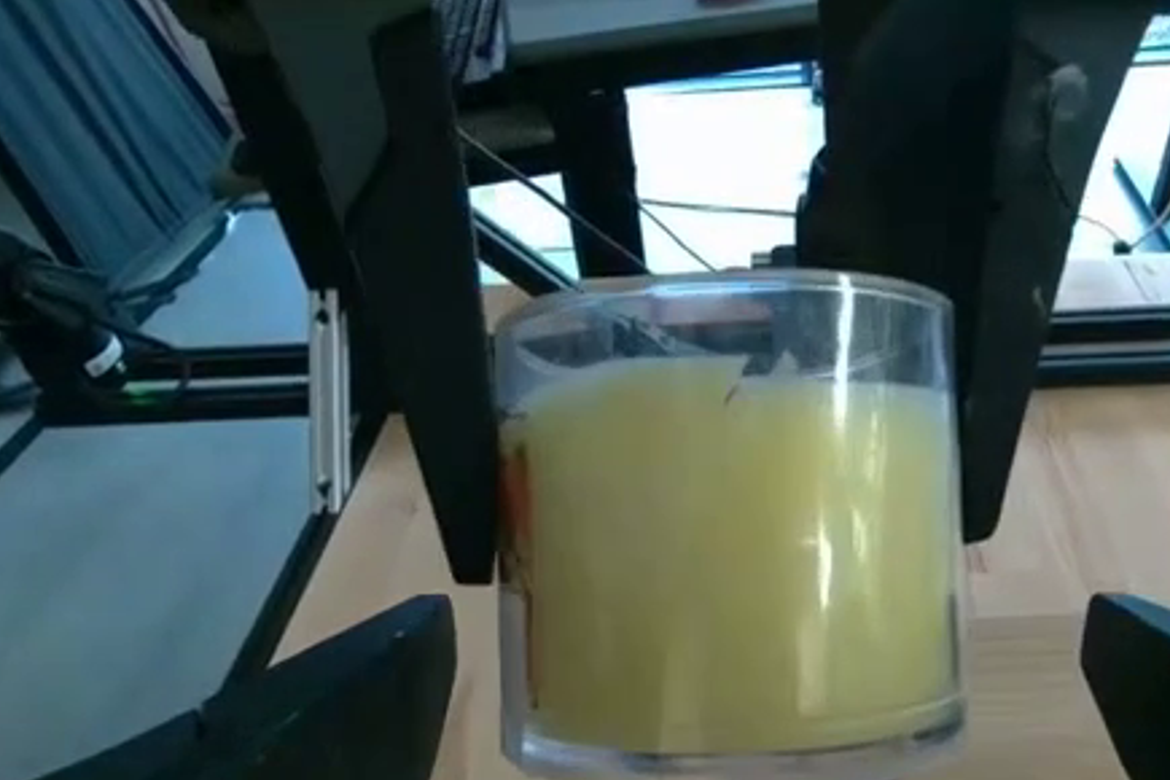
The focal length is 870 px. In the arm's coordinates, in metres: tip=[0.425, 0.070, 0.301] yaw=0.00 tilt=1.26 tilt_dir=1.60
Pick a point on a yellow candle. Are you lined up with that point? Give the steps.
Yellow candle: pixel (732, 507)
Going straight down, the gripper lands at: (790, 624)
Error right in the image ≈ -0.004 m
Error up in the image ≈ -0.017 m (as if seen from straight overhead; perspective puts the point's pixel above the landing spot)
Image right, in the arm's axes = (cos(yaw), sin(yaw)) = (cos(0.00), sin(0.00)) = (1.000, 0.000)
Image up, in the arm's axes = (-sin(yaw), cos(yaw)) = (0.000, 1.000)
Move = error right × image right + error up × image up = -0.004 × (1.000, 0.000) + (-0.017) × (0.000, 1.000) = (-0.004, -0.017) m
Goal = tip + move = (0.425, 0.070) + (-0.004, -0.017) = (0.421, 0.053) m
Distance to move = √((-0.004)² + (-0.017)²) = 0.017 m
Lined up (within 0.02 m)? 0.017 < 0.02, so yes
